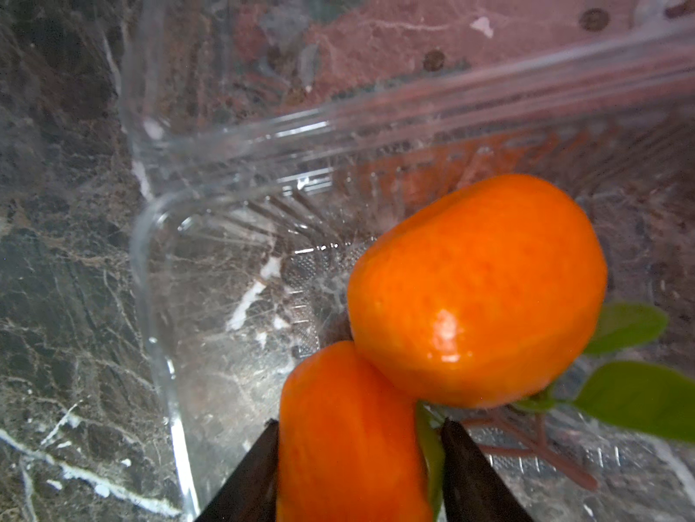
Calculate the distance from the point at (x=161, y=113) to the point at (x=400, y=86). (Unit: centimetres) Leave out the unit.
10.7
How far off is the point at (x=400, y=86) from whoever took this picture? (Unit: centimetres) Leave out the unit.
11.8
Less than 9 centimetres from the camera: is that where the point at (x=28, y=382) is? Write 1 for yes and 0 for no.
0
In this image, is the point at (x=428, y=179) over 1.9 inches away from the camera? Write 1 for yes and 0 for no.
1
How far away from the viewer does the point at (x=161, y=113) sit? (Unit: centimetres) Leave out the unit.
13.7
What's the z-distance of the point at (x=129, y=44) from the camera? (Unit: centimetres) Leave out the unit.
13.9
